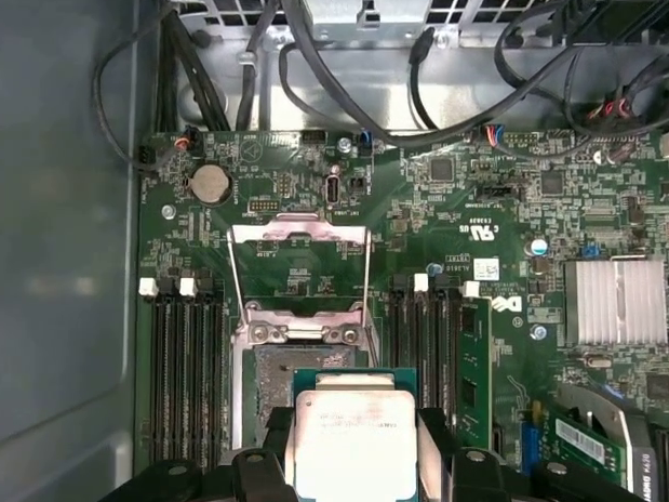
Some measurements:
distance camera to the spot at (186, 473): 10 centimetres
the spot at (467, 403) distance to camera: 20 centimetres
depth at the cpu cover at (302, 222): 22 centimetres
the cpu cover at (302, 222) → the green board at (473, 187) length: 9 centimetres
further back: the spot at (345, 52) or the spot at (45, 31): the spot at (345, 52)
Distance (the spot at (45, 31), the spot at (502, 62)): 20 centimetres
